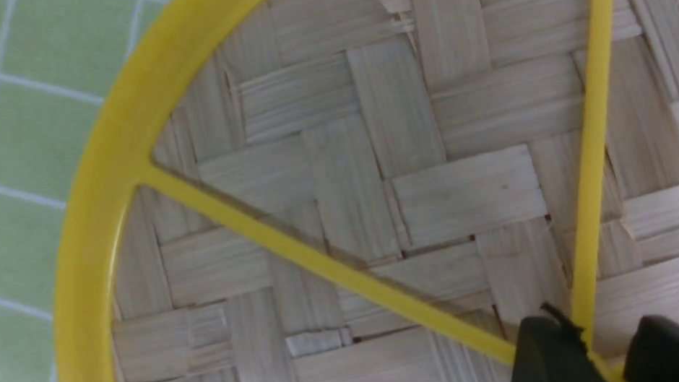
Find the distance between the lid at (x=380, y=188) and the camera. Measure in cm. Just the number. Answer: 14.0
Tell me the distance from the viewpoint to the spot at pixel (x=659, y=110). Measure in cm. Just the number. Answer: 13.7
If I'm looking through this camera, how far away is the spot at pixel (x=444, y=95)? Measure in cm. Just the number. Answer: 14.0
